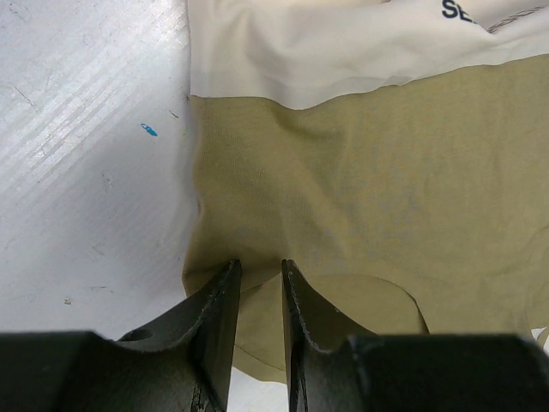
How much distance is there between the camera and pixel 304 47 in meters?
0.116

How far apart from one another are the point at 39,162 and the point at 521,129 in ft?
0.724

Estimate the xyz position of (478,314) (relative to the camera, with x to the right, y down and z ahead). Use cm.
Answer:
(12.9, 6.9, 21.6)

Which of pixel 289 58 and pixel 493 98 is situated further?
pixel 493 98

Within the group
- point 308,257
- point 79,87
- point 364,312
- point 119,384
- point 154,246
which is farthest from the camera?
point 364,312

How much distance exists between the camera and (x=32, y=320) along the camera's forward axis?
0.133 metres

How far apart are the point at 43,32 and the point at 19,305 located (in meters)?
0.100

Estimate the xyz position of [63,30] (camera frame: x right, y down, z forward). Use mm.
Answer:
(-68, -56, 104)

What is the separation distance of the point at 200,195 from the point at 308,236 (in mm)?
52

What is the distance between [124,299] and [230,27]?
0.116 m

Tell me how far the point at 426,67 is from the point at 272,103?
0.065m

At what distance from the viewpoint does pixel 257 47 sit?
0.117m

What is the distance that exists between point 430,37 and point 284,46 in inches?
2.03

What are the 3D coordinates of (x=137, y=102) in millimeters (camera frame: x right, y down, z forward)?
(-50, -37, 117)

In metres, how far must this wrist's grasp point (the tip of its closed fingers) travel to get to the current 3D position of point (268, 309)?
0.031

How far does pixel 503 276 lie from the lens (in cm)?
20.8

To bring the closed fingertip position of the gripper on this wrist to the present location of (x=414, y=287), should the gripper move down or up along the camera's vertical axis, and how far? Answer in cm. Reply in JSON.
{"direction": "down", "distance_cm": 2.0}

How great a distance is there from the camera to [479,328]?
0.730ft

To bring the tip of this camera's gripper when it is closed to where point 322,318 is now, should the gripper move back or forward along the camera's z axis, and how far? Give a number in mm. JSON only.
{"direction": "back", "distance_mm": 65}

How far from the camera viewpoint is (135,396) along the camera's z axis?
1.86 inches

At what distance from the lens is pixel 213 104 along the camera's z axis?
0.404ft

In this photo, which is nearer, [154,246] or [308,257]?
[154,246]

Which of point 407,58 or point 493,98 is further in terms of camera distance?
point 493,98

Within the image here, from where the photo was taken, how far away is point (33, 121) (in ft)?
0.361

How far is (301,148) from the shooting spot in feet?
0.463

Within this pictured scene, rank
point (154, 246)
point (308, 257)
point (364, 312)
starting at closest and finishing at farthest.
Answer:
point (154, 246), point (308, 257), point (364, 312)

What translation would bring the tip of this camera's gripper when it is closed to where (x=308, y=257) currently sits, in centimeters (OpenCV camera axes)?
(2.2, -0.2, 1.1)
